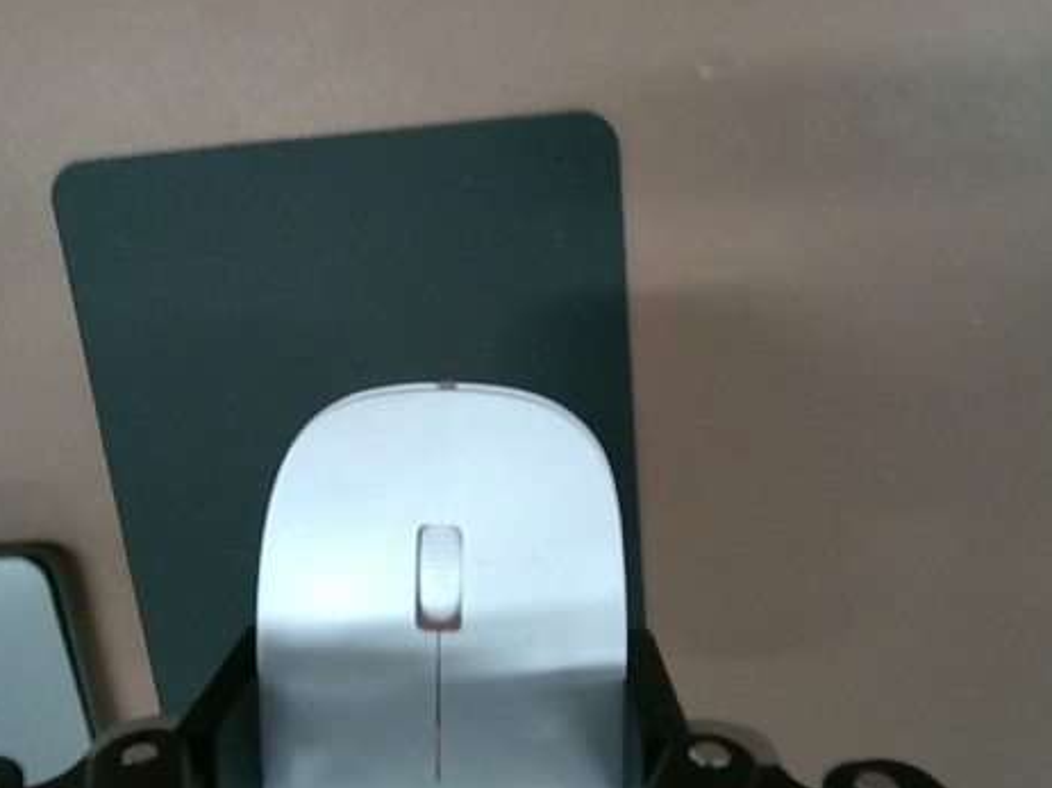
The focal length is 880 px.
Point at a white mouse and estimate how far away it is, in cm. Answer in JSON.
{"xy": [441, 577], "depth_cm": 13.8}
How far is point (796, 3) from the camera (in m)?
0.229
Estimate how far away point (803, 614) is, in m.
0.271
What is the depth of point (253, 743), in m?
0.138
